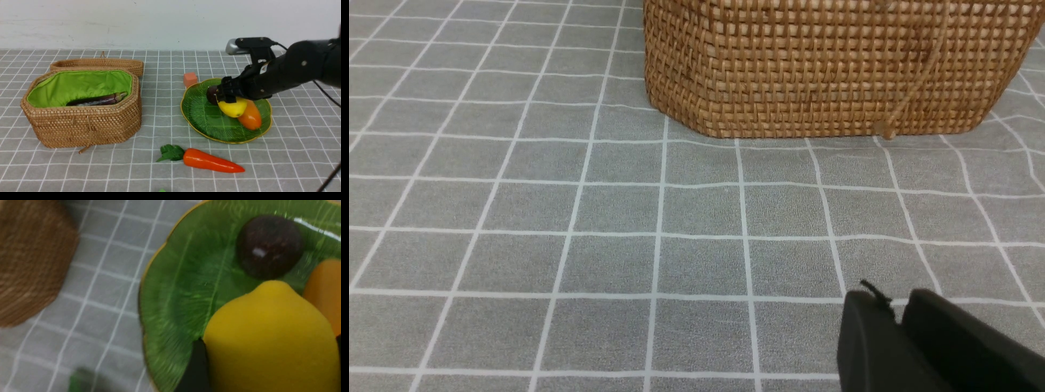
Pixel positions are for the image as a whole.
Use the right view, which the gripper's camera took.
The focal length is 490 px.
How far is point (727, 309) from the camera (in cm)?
22.5
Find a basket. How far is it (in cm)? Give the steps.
Pixel: (827, 65)
Edges: (644, 69), (1017, 69)
Size in pixels = 1017 − 644 = 373 px
True size ≈ 23.0 cm
Distance = focal length × true size / size in pixels = 490 × 23.0 / 373 = 30.2 cm
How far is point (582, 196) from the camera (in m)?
0.271
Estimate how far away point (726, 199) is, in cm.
27.6
